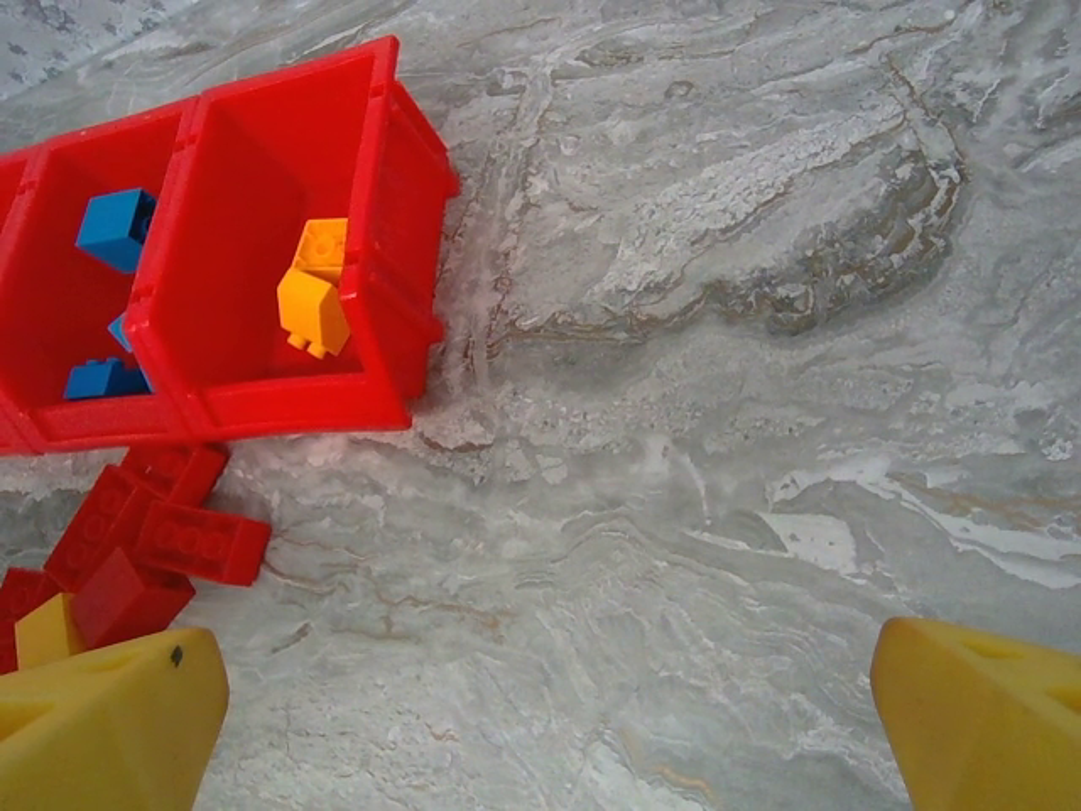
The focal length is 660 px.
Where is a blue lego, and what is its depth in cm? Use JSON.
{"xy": [114, 228], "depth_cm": 35.6}
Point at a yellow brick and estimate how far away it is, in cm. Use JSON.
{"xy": [46, 634], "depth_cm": 32.1}
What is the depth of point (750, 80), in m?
0.326
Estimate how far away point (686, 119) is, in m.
0.332
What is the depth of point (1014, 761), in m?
0.067
